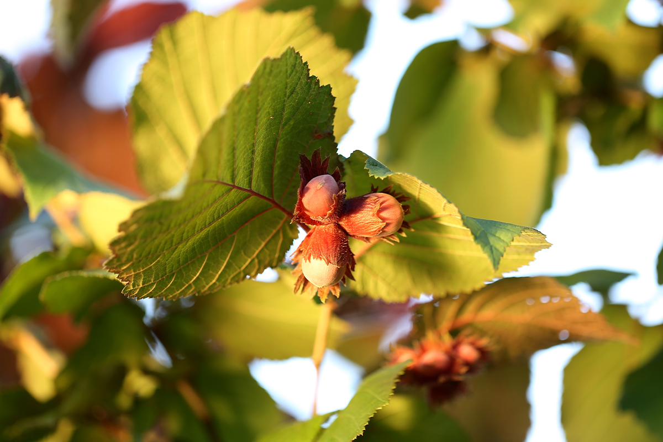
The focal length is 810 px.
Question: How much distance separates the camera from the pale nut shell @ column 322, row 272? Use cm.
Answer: 26.6 centimeters

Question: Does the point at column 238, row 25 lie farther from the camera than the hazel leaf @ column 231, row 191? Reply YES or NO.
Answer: YES

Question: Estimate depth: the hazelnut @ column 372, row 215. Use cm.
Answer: 26.3 centimeters

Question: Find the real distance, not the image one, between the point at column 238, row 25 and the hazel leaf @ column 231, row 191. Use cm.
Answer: 15.5 centimeters

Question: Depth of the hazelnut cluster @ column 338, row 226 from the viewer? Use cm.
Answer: 27.2 centimeters

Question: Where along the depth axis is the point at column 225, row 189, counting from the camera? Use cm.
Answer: 27.9 centimeters

